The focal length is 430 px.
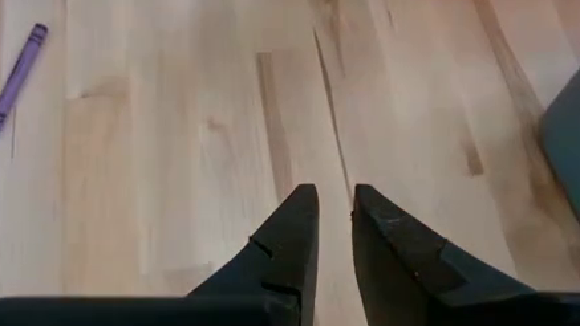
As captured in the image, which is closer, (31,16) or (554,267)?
(554,267)

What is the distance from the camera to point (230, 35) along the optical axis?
0.300 metres

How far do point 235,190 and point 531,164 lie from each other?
18.8 centimetres

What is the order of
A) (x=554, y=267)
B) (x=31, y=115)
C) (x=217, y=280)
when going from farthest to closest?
1. (x=31, y=115)
2. (x=554, y=267)
3. (x=217, y=280)

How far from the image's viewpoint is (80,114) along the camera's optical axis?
0.288m

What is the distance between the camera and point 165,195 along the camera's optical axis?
0.271 metres

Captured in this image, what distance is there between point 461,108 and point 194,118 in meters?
0.176

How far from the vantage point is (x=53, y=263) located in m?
0.263

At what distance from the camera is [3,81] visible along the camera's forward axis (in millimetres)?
296

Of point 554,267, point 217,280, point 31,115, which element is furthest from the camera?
point 31,115

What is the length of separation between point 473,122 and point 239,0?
0.184 m

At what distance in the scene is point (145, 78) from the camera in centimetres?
29.4

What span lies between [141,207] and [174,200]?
0.021m

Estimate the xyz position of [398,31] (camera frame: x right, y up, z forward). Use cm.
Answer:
(7.7, 9.3, 29.7)

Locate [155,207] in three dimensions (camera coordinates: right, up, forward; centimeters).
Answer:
(-8.3, -2.7, 27.0)

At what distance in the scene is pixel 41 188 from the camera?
0.902 ft

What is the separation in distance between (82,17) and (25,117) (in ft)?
0.267

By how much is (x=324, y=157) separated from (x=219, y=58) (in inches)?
3.95

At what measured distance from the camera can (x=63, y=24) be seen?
307 mm

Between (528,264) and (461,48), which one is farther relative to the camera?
(461,48)

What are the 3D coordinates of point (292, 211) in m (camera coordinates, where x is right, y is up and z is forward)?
(0.001, -0.010, 0.089)

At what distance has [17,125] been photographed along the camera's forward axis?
0.287 m

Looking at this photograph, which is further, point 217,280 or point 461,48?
point 461,48
